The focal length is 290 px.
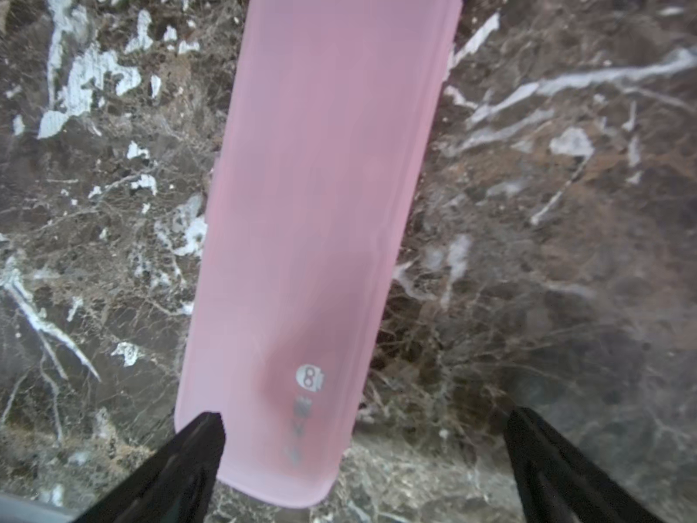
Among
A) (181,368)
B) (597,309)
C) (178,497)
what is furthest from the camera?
(181,368)

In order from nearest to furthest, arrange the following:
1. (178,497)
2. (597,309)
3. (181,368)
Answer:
1. (178,497)
2. (597,309)
3. (181,368)

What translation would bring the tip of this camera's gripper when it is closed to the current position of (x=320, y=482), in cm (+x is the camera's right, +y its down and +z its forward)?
(-1.6, 3.5, 2.7)

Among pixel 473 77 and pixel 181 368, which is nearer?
pixel 473 77

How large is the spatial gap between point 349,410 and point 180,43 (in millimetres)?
169

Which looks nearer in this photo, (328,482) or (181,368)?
(328,482)

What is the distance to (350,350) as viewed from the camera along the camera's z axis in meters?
0.12

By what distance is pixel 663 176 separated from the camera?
97 millimetres

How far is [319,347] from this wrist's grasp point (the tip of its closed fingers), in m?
0.04

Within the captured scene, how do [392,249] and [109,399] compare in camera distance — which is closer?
[392,249]

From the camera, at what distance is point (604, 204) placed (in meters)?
0.10

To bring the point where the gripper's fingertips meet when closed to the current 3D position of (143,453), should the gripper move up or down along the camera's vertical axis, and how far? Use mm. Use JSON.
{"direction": "down", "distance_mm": 42}

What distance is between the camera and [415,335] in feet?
0.39

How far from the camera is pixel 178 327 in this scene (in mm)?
146

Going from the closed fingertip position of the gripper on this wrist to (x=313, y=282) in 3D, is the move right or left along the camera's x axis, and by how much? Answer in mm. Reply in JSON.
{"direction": "left", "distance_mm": 18}

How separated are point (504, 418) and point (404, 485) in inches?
1.99

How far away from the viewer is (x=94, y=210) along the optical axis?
0.15 meters

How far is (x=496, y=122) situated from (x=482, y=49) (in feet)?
0.09

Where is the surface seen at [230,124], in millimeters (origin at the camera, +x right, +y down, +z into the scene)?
(-50, -55, 128)

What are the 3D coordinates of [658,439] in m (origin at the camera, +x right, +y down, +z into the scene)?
(0.113, 0.060, 0.102)

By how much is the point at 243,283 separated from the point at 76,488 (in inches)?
6.21

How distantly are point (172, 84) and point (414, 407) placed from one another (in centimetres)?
17.2

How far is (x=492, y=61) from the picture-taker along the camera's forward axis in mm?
107

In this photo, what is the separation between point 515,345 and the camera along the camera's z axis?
11.1 cm

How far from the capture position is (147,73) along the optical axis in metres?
0.14

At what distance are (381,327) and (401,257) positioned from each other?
1.13 inches

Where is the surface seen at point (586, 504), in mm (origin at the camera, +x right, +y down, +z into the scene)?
(50, 48, 59)
